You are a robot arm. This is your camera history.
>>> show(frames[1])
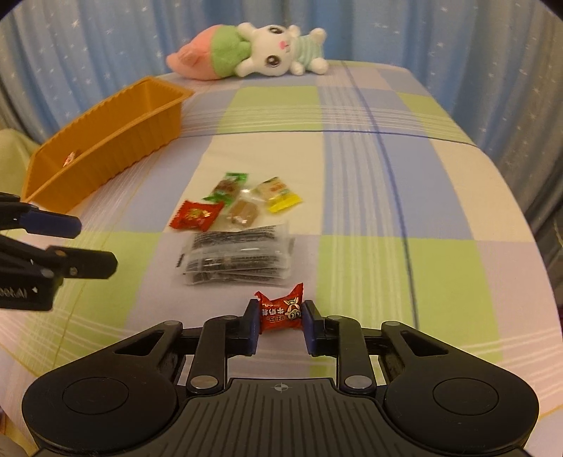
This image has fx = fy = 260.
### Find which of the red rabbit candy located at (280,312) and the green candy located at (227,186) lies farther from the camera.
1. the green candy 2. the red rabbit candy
1.

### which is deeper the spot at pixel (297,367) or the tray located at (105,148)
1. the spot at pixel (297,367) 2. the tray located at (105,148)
2.

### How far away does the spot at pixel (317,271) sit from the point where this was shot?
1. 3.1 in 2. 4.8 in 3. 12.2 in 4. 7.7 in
4.

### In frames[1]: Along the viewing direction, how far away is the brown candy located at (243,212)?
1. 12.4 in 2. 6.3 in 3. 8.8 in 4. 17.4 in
3.

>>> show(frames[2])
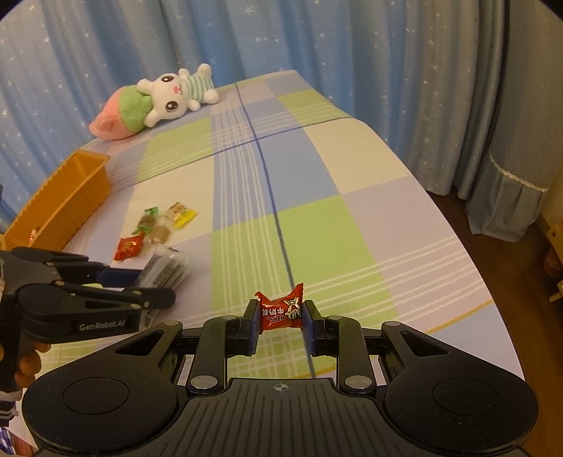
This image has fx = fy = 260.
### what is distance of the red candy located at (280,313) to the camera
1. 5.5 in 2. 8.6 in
1.

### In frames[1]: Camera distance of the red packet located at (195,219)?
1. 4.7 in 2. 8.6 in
2.

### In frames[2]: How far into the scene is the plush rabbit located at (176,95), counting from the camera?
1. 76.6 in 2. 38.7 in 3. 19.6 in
3.

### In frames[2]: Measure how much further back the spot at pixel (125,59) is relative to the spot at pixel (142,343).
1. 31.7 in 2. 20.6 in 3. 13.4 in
2.

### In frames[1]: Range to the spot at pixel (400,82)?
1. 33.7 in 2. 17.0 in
2.

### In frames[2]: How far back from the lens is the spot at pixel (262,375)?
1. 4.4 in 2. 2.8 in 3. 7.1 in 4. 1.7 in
3.

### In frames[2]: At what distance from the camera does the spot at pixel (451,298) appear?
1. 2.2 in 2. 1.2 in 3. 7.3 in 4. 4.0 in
3.

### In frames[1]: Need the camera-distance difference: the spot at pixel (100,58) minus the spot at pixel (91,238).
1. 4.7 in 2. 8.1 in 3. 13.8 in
3.

